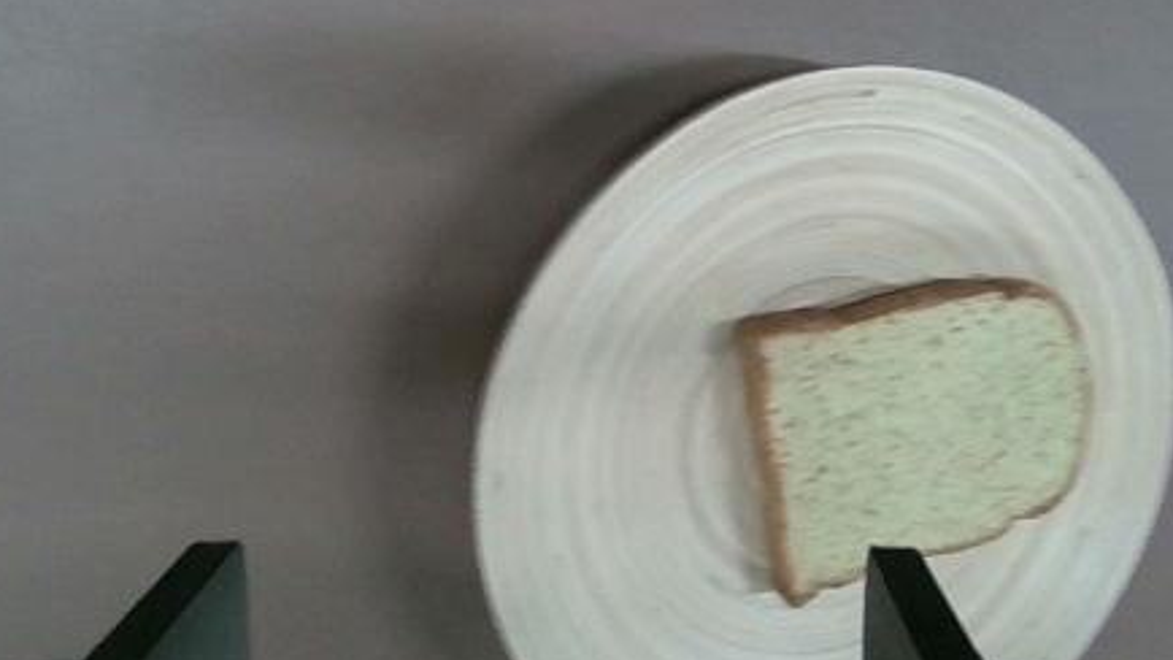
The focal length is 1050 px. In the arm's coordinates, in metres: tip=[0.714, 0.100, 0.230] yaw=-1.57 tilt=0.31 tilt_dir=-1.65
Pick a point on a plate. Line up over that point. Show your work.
Plate: at (641, 442)
Going straight down, the gripper lands at: (402, 317)
Offset right in the picture ≈ 0.088 m
Offset up in the picture ≈ -0.054 m
Picture right, in the arm's axes = (cos(yaw), sin(yaw)) = (cos(-1.57), sin(-1.57)) = (0.001, -1.000)
Picture up, in the arm's axes = (-sin(yaw), cos(yaw)) = (1.000, 0.001)
Move = offset right × picture right + offset up × picture up = 0.088 × (0.001, -1.000) + (-0.054) × (1.000, 0.001) = (-0.054, -0.088) m
New position = tip + move = (0.714, 0.100) + (-0.054, -0.088) = (0.660, 0.012) m
Distance to move = √((-0.054)² + (-0.088)²) = 0.103 m
Lined up to begin with (within 0.02 m)? 0.103 ≥ 0.02, so no
